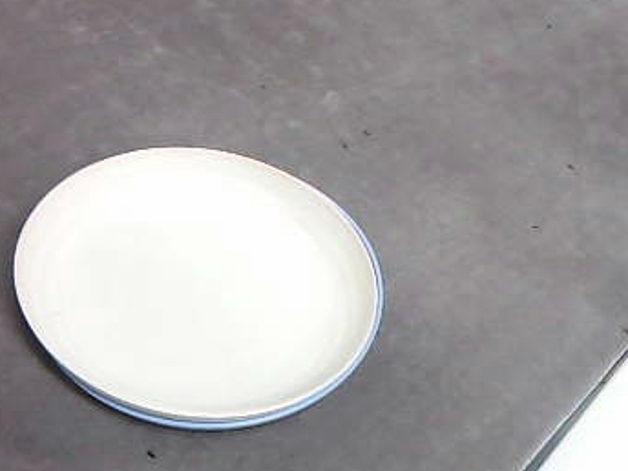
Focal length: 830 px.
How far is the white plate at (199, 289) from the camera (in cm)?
48.0
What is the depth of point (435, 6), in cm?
75.6
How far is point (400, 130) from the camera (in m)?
0.643
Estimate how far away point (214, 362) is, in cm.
48.6
